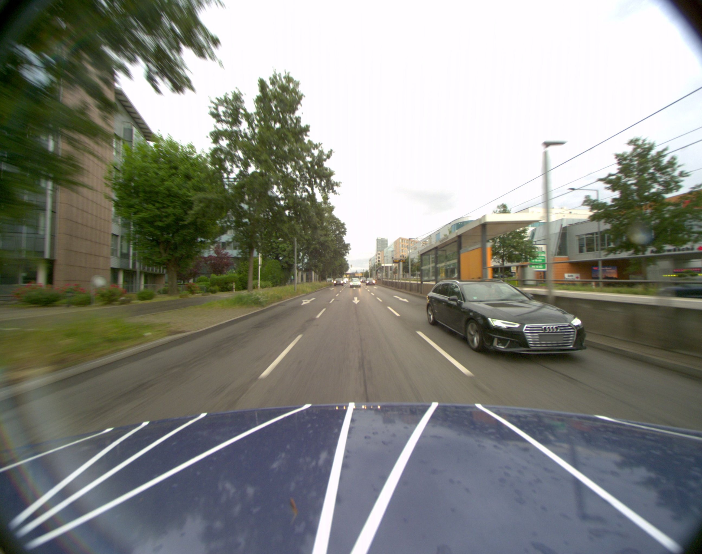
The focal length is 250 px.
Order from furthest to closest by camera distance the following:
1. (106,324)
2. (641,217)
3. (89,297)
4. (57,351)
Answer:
(641,217), (89,297), (106,324), (57,351)

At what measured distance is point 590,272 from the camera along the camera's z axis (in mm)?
45564

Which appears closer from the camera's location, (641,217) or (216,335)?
(216,335)

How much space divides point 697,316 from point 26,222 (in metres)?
10.8

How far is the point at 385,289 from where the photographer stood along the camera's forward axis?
3154 centimetres

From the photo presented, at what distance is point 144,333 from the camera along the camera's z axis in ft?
24.0

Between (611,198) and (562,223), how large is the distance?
22.4m

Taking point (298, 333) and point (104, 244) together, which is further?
point (104, 244)

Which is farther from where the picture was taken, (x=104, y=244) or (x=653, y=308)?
(x=104, y=244)

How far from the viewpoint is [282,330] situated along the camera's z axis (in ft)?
26.8

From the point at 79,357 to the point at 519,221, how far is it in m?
13.5

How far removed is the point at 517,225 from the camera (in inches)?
404

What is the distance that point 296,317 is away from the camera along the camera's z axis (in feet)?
35.2

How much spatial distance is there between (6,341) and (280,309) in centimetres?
939

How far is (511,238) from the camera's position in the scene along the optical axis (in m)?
39.5

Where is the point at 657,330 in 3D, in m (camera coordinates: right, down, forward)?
(5.37, 0.89, 4.34)

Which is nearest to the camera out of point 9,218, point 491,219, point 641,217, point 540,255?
point 9,218

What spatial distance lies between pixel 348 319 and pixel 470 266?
6.16m

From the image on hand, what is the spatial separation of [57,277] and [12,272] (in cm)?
2232

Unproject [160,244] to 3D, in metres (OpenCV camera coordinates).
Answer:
(-15.19, -2.79, 19.51)

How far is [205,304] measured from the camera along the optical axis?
13495 millimetres

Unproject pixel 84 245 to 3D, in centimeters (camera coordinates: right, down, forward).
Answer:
(-2300, -291, 2115)

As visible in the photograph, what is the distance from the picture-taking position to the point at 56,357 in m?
4.62
